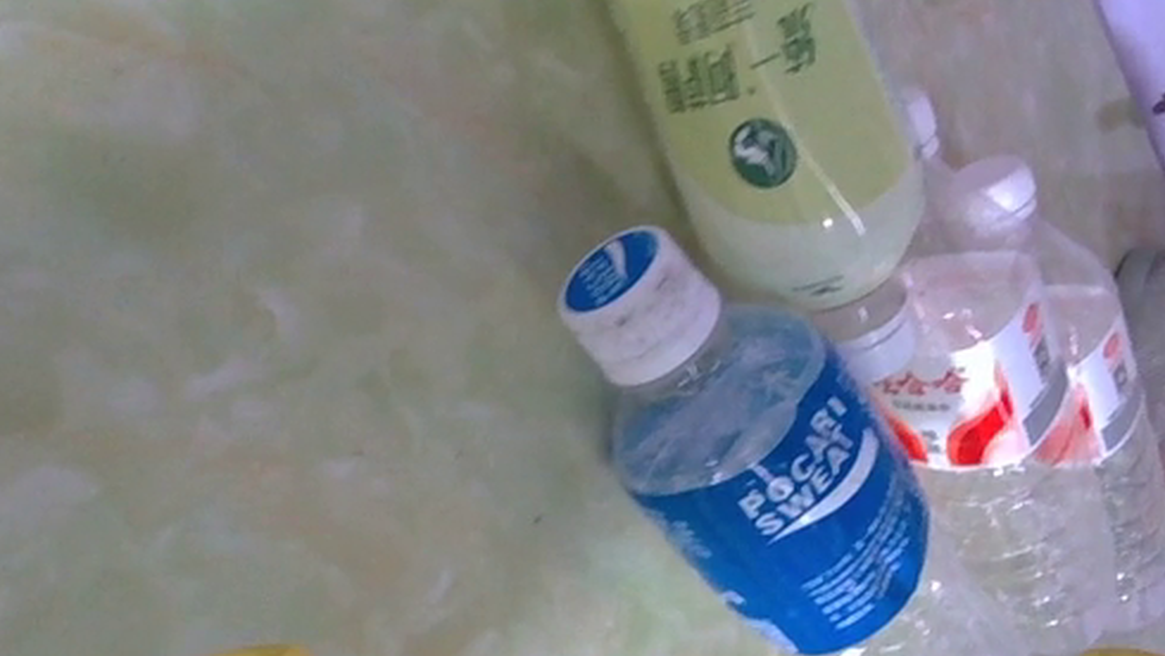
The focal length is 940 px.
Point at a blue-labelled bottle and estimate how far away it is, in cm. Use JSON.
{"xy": [752, 445], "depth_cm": 20.5}
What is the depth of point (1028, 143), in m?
0.463
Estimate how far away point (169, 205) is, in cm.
16.1
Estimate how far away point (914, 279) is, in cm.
28.1
